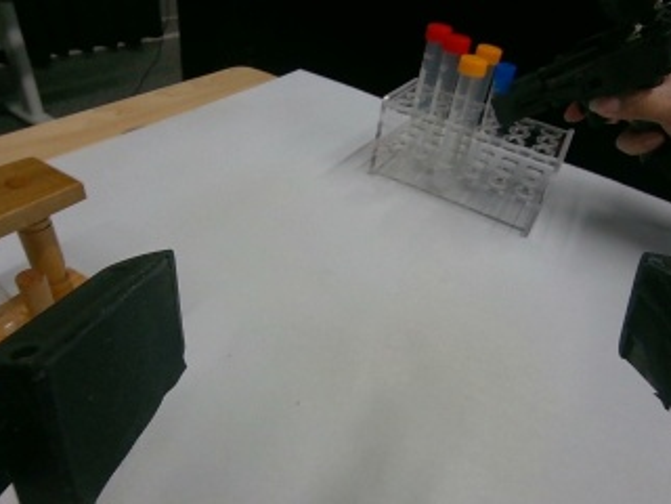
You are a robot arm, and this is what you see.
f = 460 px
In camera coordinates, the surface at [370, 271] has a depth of 321 millimetres.
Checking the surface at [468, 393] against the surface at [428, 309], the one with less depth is the surface at [468, 393].
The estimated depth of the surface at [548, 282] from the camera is 337 millimetres.
